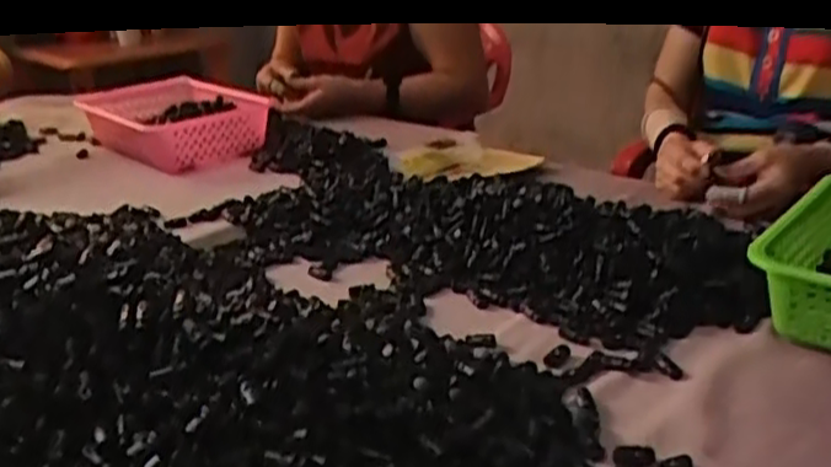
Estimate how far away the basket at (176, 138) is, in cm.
129.2
